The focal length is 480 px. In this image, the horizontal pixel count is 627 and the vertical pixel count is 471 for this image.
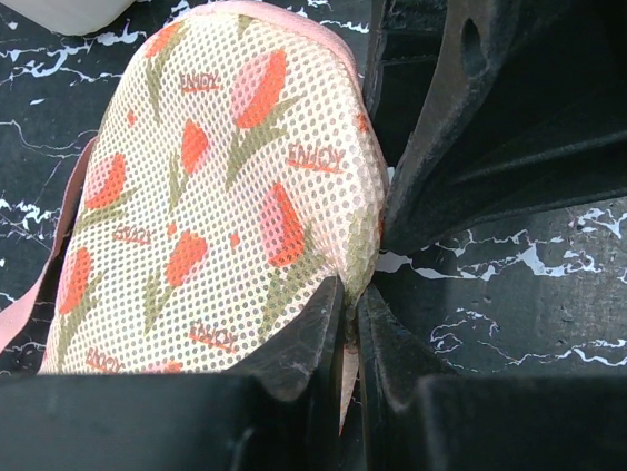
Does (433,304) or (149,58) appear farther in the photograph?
(433,304)

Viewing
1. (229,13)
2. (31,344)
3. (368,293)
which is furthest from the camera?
(31,344)

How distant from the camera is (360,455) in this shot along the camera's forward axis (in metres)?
0.226

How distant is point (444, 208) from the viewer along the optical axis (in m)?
0.120

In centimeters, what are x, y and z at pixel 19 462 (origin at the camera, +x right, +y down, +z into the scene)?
(-1.9, 1.5, 3.2)

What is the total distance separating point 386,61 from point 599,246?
142 mm

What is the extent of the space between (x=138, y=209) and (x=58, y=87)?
0.525 ft

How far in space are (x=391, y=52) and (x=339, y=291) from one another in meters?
0.066

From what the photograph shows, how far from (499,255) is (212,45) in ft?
0.496

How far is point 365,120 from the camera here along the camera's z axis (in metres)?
0.138

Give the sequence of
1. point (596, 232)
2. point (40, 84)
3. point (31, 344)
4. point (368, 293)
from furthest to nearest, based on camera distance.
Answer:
point (40, 84) → point (31, 344) → point (596, 232) → point (368, 293)

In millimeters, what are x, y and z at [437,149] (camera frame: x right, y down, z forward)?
(26, -18, 98)

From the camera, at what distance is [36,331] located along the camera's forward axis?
0.294m

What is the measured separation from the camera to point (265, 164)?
156 mm

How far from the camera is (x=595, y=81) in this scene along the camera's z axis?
91 millimetres

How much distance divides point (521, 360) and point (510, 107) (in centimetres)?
15.2

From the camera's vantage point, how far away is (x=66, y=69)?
1.023 ft

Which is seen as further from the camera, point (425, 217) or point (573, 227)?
point (573, 227)

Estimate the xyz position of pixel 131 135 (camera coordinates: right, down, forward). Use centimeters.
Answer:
(-7.6, -4.2, 20.9)

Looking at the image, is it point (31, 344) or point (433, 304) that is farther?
point (31, 344)

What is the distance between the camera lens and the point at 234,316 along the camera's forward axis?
0.551ft

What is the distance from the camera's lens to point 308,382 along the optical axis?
0.240 feet

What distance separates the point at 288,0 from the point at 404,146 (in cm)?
15.8
